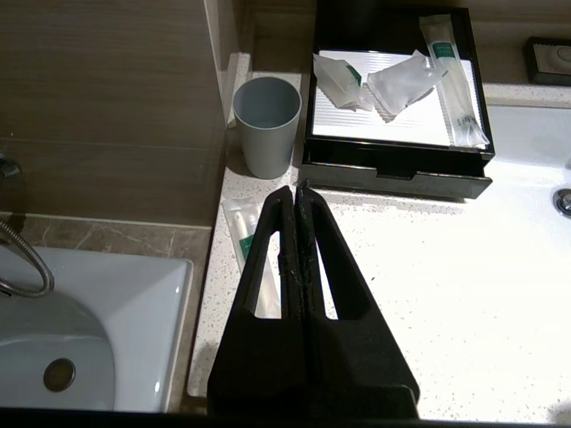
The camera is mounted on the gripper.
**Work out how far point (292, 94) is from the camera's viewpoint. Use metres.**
about 0.43 m

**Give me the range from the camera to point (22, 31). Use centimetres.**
about 37 cm

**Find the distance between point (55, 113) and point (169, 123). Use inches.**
about 6 in

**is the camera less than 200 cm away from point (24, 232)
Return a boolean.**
true

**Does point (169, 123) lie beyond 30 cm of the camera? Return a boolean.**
true

